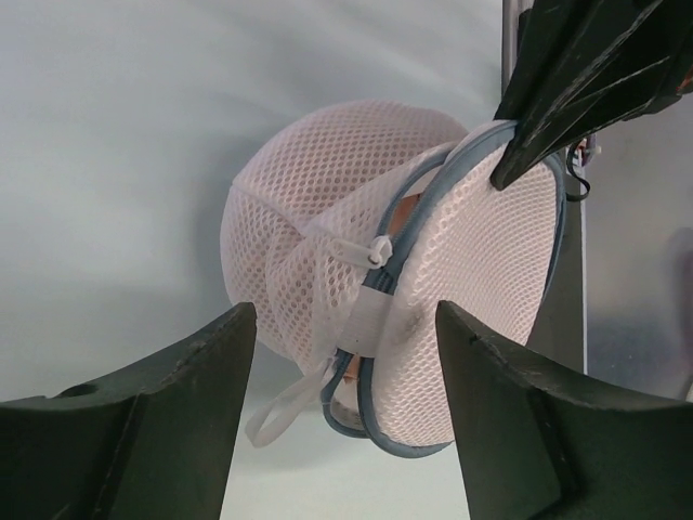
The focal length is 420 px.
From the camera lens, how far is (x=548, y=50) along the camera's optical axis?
6.17 inches

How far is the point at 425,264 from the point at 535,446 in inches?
3.60

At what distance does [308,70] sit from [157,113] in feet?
0.361

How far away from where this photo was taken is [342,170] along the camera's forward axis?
200 mm

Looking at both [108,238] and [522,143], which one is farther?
[108,238]

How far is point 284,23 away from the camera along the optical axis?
0.946 ft

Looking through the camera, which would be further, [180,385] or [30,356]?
[30,356]

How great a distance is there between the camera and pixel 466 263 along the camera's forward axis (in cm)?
18.1

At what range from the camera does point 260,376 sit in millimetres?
254

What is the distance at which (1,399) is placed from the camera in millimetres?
189

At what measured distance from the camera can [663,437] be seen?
47mm

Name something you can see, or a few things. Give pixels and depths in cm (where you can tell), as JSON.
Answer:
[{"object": "bag", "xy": [326, 207]}, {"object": "salmon-pink bra", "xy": [403, 212], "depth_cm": 16.2}]

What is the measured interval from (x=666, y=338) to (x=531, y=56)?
551 millimetres

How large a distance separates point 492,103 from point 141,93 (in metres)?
0.312

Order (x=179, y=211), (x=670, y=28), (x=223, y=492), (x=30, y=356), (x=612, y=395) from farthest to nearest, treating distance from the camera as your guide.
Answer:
1. (x=179, y=211)
2. (x=30, y=356)
3. (x=670, y=28)
4. (x=223, y=492)
5. (x=612, y=395)

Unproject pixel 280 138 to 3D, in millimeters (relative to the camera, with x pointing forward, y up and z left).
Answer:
(215, 64, 35)

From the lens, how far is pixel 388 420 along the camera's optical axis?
0.171 m

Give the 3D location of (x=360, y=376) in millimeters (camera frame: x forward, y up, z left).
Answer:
(166, -44, -4)
